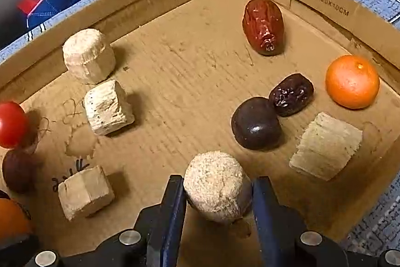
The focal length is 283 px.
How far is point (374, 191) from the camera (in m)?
0.10
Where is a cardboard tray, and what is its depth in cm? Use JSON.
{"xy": [358, 31], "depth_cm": 16.6}
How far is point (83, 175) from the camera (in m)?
0.12
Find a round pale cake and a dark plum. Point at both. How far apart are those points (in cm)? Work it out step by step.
Round pale cake: at (218, 186), depth: about 10.7 cm
Dark plum: at (255, 123), depth: about 13.6 cm
Gap across the image: about 3.0 cm
Depth gap = 13.6 - 10.7 = 2.9 cm
Distance = sqrt(gap across the image^2 + depth gap^2) = sqrt(3.0^2 + 2.9^2) = 4.2 cm
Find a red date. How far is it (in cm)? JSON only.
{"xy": [262, 26], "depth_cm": 17.3}
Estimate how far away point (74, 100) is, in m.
0.18
